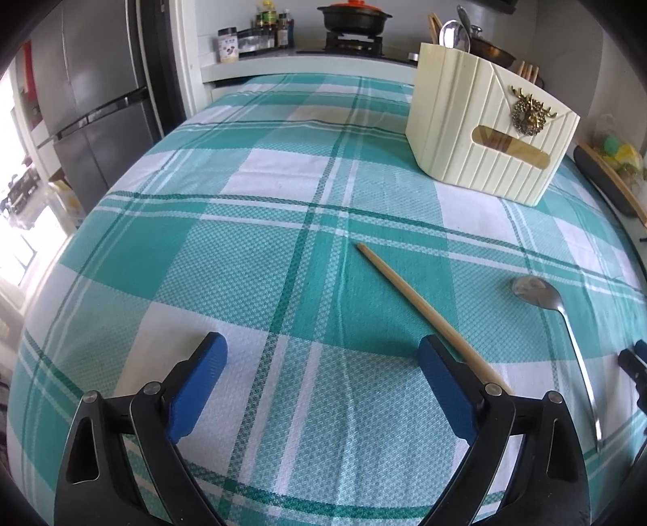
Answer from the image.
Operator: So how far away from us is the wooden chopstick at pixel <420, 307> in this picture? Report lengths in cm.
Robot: 13 centimeters
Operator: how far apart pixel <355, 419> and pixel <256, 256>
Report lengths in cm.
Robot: 10 centimeters
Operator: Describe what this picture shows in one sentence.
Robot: Black gripper jaws with blue pads reach over a table covered with a green and white checked cloth, where a wooden stick, a metal spoon and a cream utensil holder sit in a kitchen.
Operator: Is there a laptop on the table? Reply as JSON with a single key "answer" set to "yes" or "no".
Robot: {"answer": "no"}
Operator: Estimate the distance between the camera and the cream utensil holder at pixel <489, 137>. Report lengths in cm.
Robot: 16 centimeters
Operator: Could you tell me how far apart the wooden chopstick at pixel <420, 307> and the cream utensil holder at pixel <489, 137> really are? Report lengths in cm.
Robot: 16 centimeters
